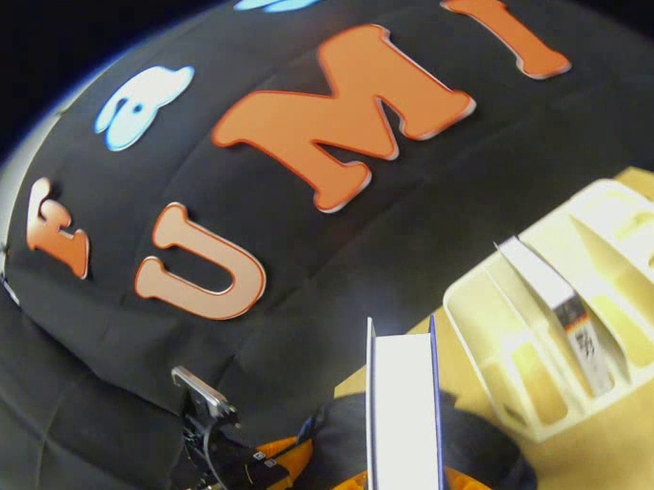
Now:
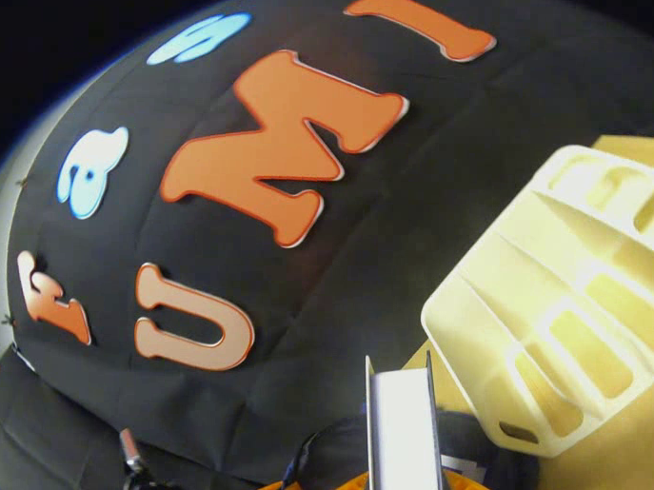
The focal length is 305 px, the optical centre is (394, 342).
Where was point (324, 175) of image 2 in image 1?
[378, 152]
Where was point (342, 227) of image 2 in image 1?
[379, 203]
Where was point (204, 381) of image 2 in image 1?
[197, 328]
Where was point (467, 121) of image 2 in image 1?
[521, 133]
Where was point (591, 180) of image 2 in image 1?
[621, 216]
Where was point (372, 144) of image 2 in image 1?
[431, 133]
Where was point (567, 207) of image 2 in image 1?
[591, 231]
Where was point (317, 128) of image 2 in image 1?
[385, 107]
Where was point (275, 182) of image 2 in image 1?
[331, 148]
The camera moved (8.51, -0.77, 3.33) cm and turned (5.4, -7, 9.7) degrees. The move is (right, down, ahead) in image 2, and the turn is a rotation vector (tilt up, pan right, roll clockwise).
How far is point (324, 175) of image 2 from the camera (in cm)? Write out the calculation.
In image 1: (378, 152)
Lens distortion: too large to triangulate
Estimated depth ≈ 41.5 cm
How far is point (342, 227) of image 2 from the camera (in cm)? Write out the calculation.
In image 1: (379, 203)
Lens distortion: too large to triangulate
Estimated depth ≈ 49.3 cm
